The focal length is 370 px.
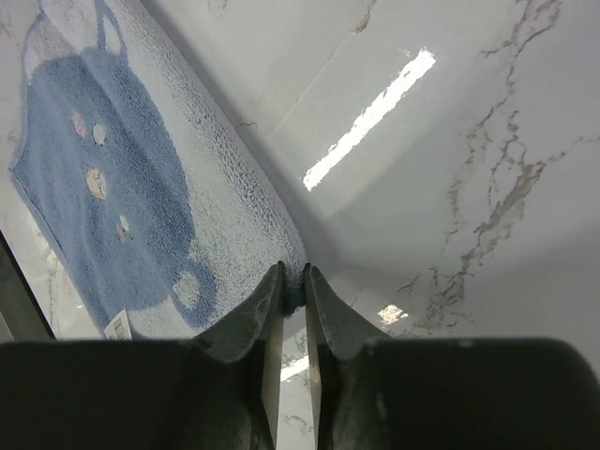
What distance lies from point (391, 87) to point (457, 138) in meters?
0.028

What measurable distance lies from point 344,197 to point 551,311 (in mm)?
78

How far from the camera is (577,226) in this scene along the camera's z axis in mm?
102

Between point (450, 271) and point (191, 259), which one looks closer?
point (450, 271)

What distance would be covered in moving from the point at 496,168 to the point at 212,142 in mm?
123

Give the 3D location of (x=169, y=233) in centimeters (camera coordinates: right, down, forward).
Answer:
(-7.4, 0.5, 20.9)

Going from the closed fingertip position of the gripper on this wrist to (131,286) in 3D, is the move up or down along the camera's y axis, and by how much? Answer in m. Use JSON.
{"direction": "down", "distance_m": 0.021}

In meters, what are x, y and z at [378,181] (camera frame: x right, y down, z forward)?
(0.029, -0.016, 0.134)

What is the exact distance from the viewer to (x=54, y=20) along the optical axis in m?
0.231

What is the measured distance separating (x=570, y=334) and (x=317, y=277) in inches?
3.14

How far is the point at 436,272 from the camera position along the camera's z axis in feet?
0.424

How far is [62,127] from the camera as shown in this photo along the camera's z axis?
0.846ft

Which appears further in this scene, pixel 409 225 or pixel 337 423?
pixel 409 225

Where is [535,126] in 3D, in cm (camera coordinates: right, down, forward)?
(6.7, -2.8, 10.3)

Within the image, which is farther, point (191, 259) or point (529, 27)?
point (191, 259)

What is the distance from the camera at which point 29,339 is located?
43.5cm

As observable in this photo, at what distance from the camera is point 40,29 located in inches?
9.60

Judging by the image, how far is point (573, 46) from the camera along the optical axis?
0.308ft

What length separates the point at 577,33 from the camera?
0.093 metres

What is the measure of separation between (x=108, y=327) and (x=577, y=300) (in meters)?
0.297

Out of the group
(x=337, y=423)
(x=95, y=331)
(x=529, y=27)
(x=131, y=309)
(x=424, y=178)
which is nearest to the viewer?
(x=337, y=423)

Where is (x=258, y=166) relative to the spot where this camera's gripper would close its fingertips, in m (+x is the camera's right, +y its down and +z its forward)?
(-0.016, -0.047, 0.016)

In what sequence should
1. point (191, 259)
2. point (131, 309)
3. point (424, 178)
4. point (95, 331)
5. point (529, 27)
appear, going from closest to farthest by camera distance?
1. point (529, 27)
2. point (424, 178)
3. point (191, 259)
4. point (131, 309)
5. point (95, 331)

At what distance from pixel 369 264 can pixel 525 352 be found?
0.111 m

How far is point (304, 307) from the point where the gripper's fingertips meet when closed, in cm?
2.6

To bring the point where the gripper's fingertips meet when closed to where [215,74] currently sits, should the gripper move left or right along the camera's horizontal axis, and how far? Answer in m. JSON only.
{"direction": "left", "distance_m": 0.036}

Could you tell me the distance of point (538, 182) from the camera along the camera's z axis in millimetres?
105
